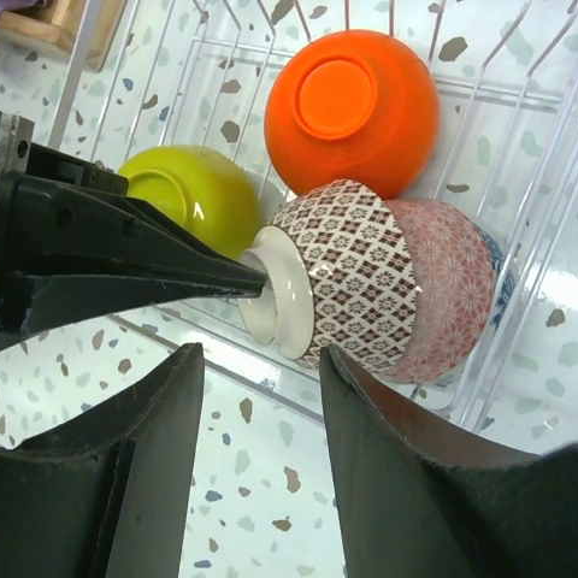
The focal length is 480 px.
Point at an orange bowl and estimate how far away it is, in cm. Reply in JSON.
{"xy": [351, 108], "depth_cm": 26.0}
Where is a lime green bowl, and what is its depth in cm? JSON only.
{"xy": [194, 193], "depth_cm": 30.0}
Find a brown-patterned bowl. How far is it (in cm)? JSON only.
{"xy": [351, 277], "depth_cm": 23.3}
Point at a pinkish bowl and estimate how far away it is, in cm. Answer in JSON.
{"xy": [447, 289], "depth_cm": 24.1}
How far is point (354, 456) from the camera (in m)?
0.10
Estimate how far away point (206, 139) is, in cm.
40.2
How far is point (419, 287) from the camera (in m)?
0.24
